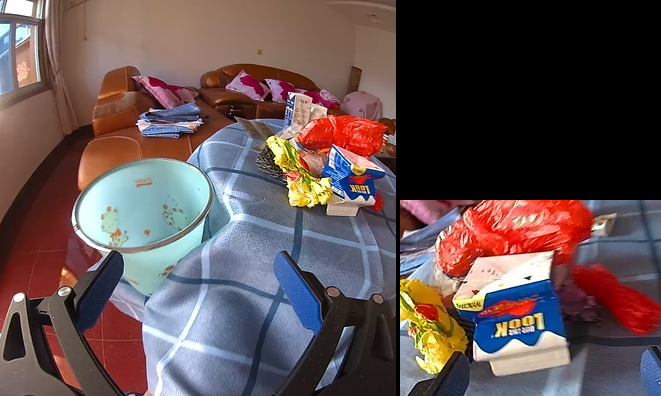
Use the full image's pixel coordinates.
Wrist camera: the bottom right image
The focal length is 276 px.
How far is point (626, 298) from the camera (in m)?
0.25
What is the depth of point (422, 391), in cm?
7.8
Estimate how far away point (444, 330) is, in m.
0.23
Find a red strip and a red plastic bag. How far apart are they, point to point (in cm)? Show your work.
Red strip: pixel (620, 303), depth ~ 24.6 cm
Red plastic bag: pixel (520, 225), depth ~ 22.6 cm
Difference across the image ~ 11.1 cm
Depth difference = 24.6 - 22.6 = 2.0 cm
Total distance = sqrt(difference across the image**2 + depth difference**2) = sqrt(11.1**2 + 2.0**2) = 11.3 cm
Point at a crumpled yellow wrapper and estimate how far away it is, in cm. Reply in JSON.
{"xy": [428, 327], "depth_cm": 22.5}
